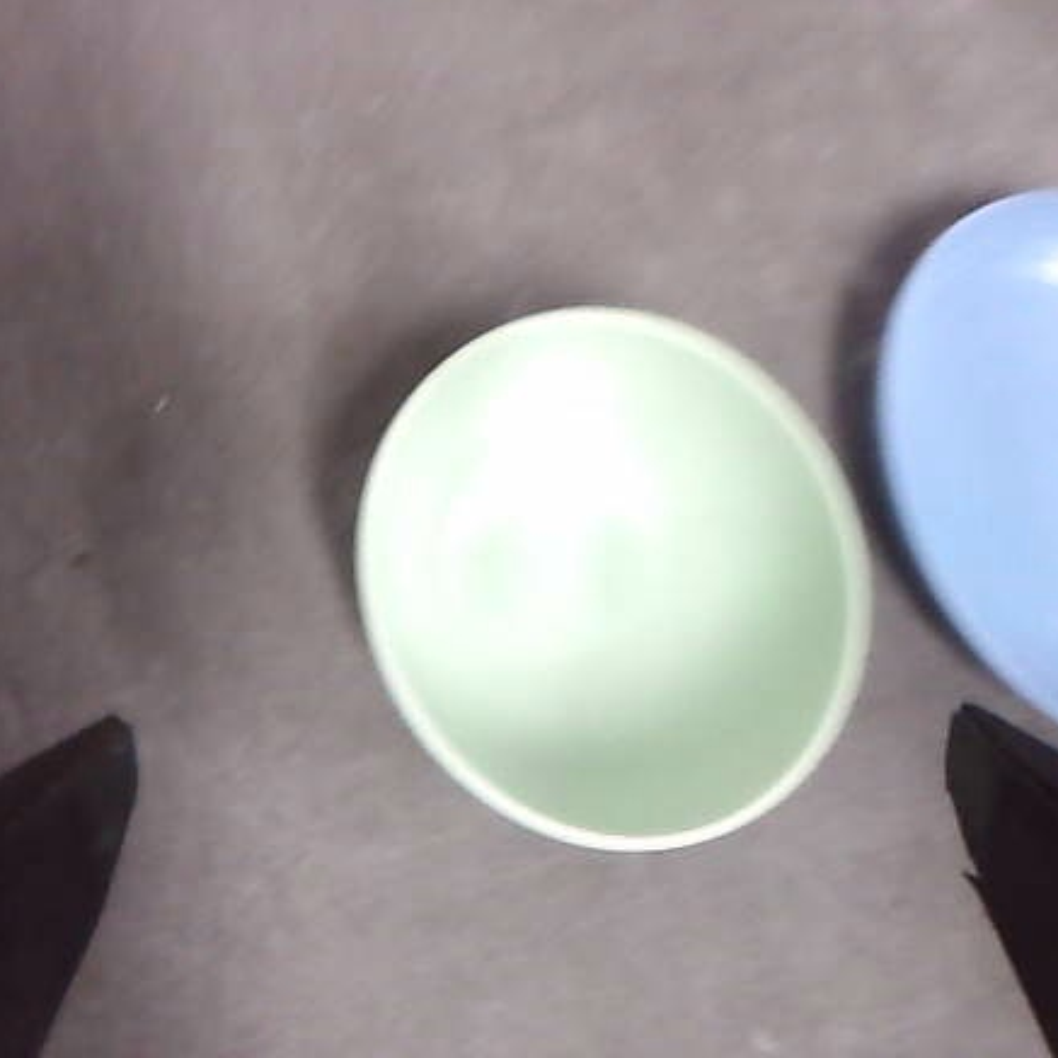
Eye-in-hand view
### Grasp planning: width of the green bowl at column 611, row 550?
About 14 centimetres

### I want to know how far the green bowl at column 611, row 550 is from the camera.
About 33 centimetres

